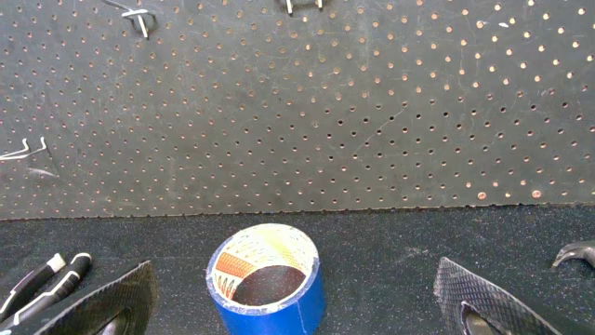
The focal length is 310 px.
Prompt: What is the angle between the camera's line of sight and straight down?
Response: 60°

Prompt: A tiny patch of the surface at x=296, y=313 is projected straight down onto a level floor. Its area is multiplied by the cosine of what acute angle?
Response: 89°

